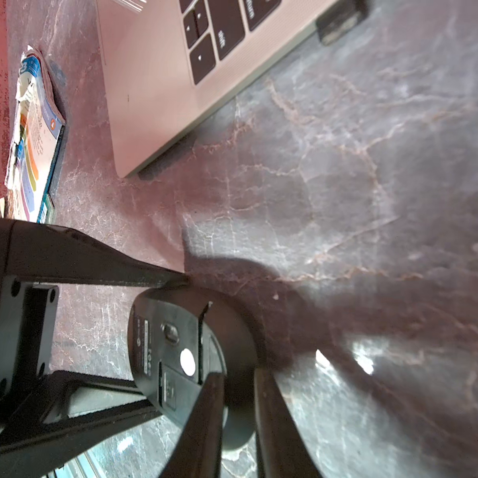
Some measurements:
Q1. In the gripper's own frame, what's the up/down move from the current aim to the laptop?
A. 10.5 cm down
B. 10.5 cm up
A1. B

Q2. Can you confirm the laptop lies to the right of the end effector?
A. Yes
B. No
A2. B

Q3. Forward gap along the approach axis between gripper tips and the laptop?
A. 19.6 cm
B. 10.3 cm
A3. B

